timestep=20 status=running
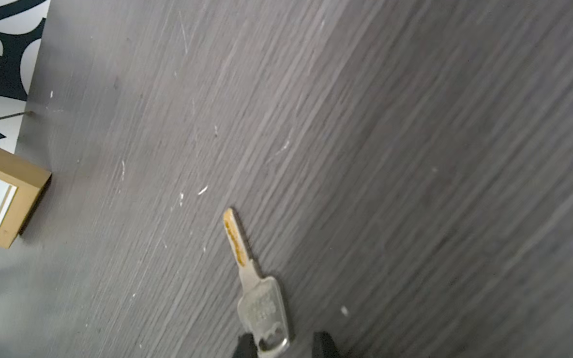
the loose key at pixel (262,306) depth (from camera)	11.6cm.
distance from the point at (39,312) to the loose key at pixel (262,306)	30.7cm.
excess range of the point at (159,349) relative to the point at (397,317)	7.8cm.
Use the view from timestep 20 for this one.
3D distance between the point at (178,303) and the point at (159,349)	2.9cm.
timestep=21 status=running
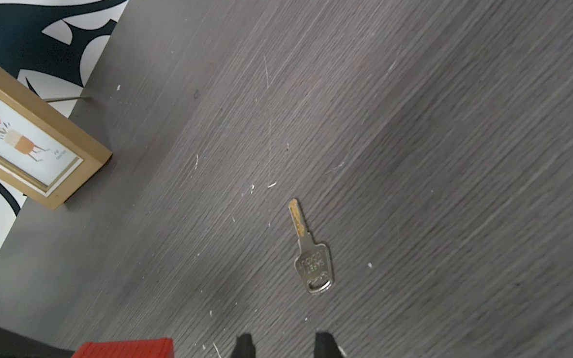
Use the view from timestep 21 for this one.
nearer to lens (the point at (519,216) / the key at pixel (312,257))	The point at (519,216).
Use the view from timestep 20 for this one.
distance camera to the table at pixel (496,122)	7.3cm.
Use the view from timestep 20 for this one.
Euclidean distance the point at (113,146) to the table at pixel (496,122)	22.1cm.
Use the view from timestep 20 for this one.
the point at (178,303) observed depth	15.5cm.
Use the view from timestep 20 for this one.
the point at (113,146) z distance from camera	21.9cm.
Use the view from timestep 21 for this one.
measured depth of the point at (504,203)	13.4cm.
